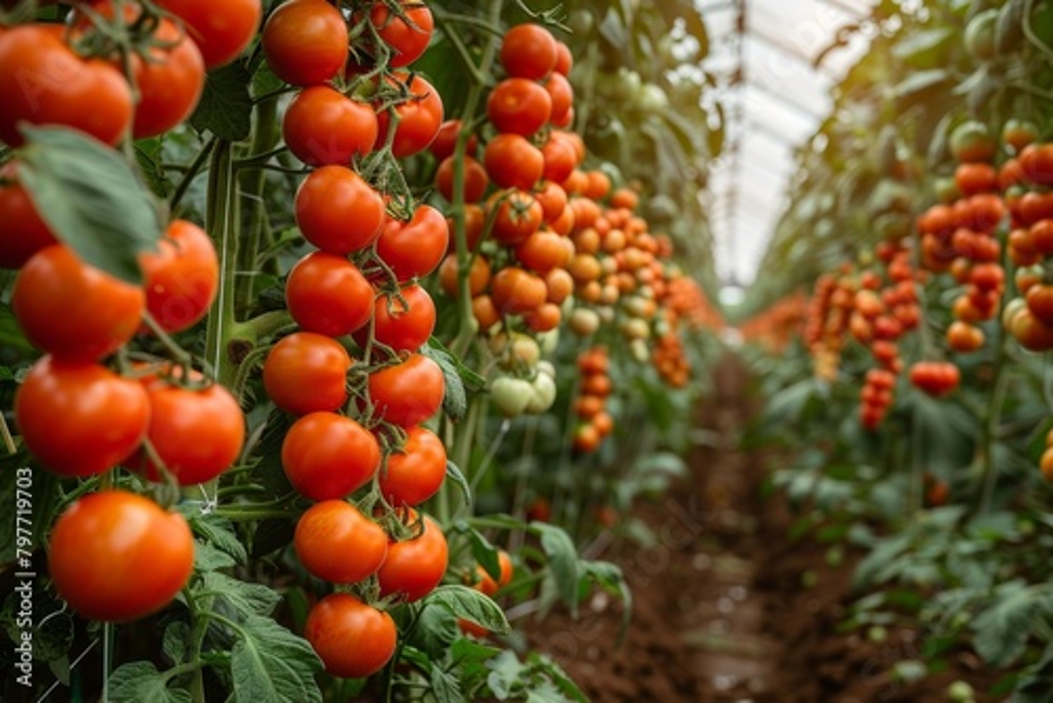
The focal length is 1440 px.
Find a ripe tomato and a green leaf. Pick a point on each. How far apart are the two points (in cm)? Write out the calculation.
Ripe tomato: pixel (118, 556), depth ≈ 58.6 cm
Green leaf: pixel (89, 198), depth ≈ 55.5 cm
Offset across the image ≈ 14.3 cm
Depth offset = 58.6 - 55.5 = 3.1 cm
Straight-line distance = √(offset across the image² + depth offset²) = √(14.3² + 3.1²) = 14.6 cm
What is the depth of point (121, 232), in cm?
55.5
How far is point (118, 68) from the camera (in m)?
0.583
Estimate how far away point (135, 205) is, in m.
0.564
